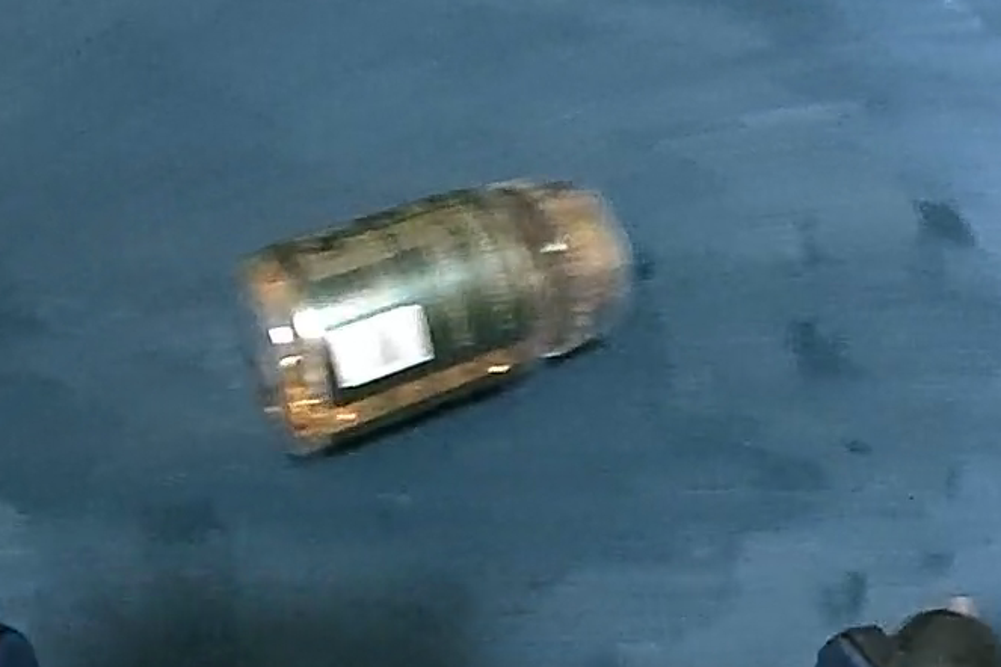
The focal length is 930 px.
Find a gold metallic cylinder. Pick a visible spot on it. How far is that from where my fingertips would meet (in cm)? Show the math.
Where the fingertips would meet: at (432, 615), depth ≈ 13.1 cm
Gold metallic cylinder: at (393, 314), depth ≈ 18.8 cm
Forward = object depth - fingertip depth = 18.8 - 13.1 = 5.7 cm
Right of the fingertips ≈ -0.8 cm
Down from the fingertips ≈ -4.7 cm
Total distance = sqrt(forward^2 + right^2 + down^2) = sqrt(5.7^2 + (-0.8)^2 + (-4.7)^2) = 7.4 cm
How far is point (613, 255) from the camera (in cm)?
20.9
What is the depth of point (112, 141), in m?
0.239
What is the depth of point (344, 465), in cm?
21.2
